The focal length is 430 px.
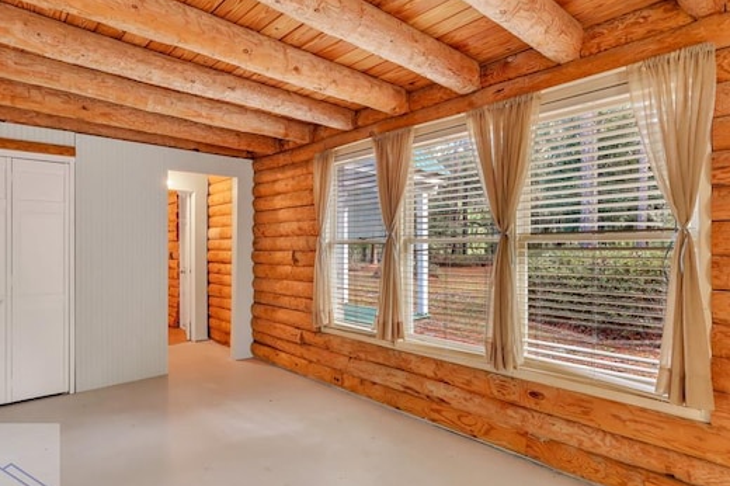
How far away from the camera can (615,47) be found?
240 cm

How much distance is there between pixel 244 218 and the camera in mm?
5406

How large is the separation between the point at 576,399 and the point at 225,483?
6.96 feet

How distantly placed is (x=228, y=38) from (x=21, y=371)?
3.53 metres

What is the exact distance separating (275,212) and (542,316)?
133 inches

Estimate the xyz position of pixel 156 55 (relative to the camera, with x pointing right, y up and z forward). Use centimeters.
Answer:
(-139, 125, 295)

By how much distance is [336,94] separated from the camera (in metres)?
3.23

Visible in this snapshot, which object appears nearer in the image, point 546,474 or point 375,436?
point 546,474

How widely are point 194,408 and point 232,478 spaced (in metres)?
1.34

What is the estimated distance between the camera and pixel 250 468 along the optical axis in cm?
267

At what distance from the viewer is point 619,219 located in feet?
7.70

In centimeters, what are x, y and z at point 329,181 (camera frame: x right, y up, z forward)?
(-35, 61, 431)

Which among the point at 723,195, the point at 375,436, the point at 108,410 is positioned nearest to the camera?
the point at 723,195

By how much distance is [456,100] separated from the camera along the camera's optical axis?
3201mm

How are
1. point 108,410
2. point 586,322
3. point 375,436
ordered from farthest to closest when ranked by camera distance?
point 108,410, point 375,436, point 586,322

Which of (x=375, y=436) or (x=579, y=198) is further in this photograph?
(x=375, y=436)

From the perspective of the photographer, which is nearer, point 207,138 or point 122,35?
point 122,35

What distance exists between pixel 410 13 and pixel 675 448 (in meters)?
2.73

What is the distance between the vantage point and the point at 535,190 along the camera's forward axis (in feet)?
8.96

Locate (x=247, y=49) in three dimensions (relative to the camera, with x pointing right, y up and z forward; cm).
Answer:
(-70, 117, 265)

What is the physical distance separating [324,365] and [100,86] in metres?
3.06

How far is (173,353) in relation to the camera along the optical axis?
577 centimetres

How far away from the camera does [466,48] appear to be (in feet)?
9.28
